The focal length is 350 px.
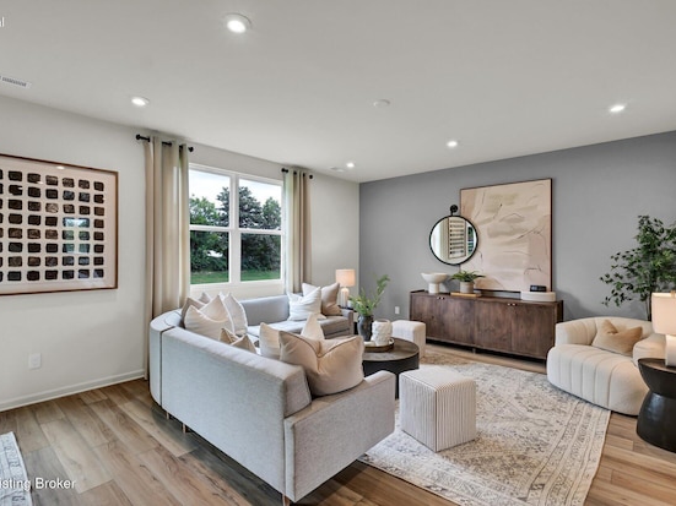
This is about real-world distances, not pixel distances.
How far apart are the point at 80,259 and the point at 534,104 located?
4.52m

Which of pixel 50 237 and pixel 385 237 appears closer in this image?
pixel 50 237

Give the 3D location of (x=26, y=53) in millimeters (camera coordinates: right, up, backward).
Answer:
(-2105, 1351, -2385)

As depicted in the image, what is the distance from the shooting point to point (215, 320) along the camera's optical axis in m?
3.37

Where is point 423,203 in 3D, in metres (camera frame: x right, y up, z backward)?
(1.44, 0.82, -5.96)

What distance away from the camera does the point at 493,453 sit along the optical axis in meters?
2.42

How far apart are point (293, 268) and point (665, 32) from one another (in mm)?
4490

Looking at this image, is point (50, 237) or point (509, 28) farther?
point (50, 237)

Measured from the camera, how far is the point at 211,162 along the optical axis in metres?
4.57

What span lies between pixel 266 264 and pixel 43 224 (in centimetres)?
268

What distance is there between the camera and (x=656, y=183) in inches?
158

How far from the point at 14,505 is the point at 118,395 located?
1.53m

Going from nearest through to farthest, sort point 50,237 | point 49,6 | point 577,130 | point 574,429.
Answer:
point 49,6
point 574,429
point 50,237
point 577,130

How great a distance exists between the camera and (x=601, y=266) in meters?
4.36

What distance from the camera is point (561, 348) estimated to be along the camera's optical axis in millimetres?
3557

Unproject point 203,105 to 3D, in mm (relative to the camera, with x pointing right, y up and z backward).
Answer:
(-1235, 1346, -3237)

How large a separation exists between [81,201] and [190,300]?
1.49 metres

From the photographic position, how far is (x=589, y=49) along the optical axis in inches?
91.9

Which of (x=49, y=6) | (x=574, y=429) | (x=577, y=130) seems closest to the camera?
(x=49, y=6)

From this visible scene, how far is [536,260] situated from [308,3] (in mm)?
4310

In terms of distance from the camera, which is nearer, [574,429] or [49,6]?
[49,6]

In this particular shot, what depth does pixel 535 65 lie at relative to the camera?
253 cm

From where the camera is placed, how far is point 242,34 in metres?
2.17
